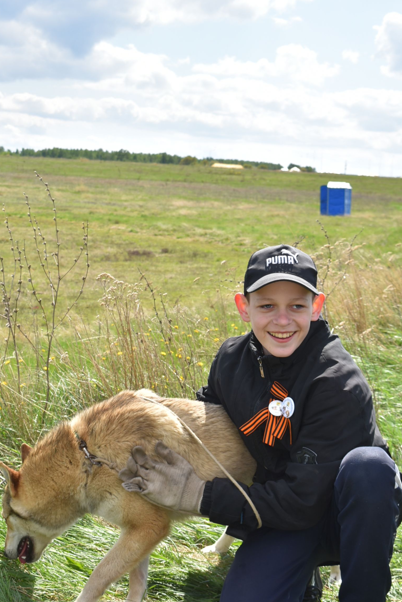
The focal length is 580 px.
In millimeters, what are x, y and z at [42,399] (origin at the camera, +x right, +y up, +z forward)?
(-1482, -915, 5436)

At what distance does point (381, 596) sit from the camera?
271 cm

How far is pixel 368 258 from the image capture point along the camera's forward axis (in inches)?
579

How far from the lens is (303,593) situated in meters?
3.11

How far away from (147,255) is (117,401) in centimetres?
1662

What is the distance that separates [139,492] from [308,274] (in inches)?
55.9

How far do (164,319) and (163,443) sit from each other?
468 centimetres

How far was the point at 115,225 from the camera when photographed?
93.1 ft

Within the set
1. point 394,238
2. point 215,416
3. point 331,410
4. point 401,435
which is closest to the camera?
point 331,410

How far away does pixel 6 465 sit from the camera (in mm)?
4562

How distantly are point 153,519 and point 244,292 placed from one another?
132 cm

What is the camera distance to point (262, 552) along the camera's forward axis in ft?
9.91

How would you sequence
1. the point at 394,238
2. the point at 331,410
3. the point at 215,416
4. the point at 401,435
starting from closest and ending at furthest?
1. the point at 331,410
2. the point at 215,416
3. the point at 401,435
4. the point at 394,238

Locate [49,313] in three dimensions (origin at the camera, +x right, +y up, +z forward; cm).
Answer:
(-306, -25, 1183)

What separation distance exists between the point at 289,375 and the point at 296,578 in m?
1.03

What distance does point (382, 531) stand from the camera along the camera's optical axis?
264 centimetres

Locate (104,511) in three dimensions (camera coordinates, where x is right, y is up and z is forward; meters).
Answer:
(-0.54, -1.18, 3.25)

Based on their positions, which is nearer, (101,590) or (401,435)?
(101,590)

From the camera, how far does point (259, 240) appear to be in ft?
81.7

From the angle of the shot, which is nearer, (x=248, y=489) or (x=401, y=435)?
(x=248, y=489)

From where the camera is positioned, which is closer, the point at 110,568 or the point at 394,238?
the point at 110,568

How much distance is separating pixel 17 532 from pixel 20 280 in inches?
76.8

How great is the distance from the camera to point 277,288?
10.0 feet
